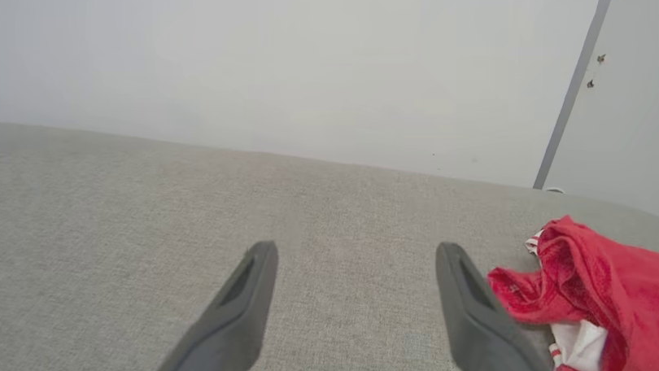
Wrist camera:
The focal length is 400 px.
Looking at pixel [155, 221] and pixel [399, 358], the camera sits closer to pixel [399, 358].
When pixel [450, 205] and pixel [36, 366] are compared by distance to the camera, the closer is pixel [36, 366].
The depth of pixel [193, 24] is 619 millimeters.
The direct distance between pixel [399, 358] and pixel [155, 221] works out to 216 millimeters.
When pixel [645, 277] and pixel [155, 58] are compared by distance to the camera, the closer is pixel [645, 277].
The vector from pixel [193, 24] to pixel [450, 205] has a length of 469 millimeters.
